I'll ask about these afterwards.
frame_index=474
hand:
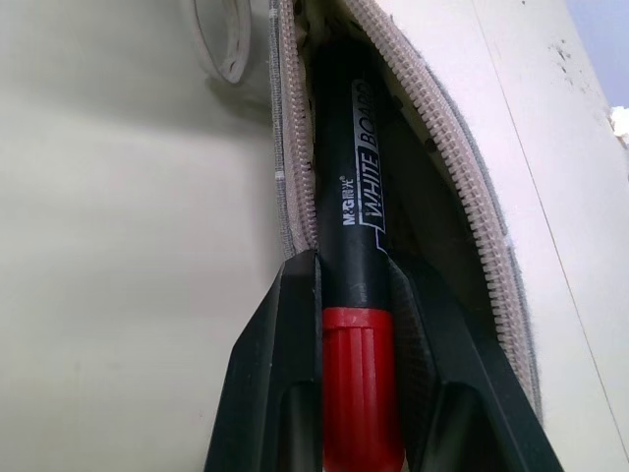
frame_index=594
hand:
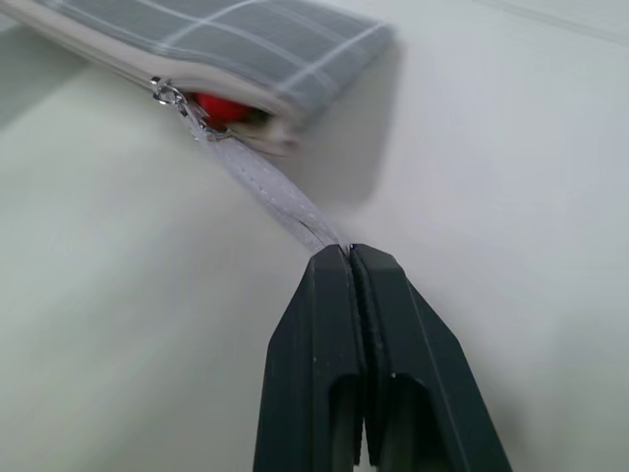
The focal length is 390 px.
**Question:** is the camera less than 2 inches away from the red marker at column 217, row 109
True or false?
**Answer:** False.

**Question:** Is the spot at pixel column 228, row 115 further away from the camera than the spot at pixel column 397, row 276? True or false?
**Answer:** True.

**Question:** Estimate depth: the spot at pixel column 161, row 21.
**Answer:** 5.2 inches.

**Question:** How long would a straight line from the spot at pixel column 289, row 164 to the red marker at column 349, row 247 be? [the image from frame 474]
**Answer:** 1.2 inches.

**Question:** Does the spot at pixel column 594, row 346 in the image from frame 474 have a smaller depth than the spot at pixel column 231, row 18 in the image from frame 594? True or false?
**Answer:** False.

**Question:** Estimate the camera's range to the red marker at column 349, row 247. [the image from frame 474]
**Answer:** 3.5 inches.

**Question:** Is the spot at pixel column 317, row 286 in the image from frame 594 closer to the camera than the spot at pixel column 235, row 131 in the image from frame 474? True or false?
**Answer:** True.

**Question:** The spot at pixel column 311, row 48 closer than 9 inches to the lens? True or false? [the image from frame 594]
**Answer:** True.

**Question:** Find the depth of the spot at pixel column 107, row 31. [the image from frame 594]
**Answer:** 5.0 inches.

